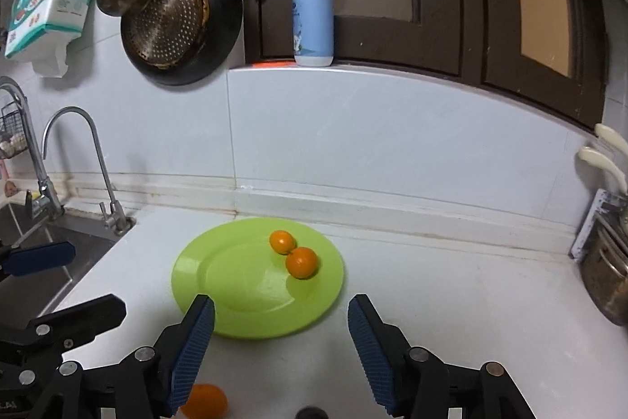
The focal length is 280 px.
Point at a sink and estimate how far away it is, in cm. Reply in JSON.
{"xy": [83, 234], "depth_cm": 47.6}
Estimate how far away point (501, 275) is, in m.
0.335
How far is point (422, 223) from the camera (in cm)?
41.5
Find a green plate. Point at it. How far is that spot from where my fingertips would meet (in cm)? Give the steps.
Where the fingertips would meet: pixel (283, 301), depth ≈ 12.9 cm
Green plate: pixel (232, 303), depth ≈ 31.8 cm
Forward = object depth - fingertip depth = 31.8 - 12.9 = 18.9 cm
Right of the fingertips ≈ -5.8 cm
Down from the fingertips ≈ 5.5 cm
Total distance = sqrt(forward^2 + right^2 + down^2) = sqrt(18.9^2 + (-5.8)^2 + 5.5^2) = 20.5 cm
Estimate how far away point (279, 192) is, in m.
0.465
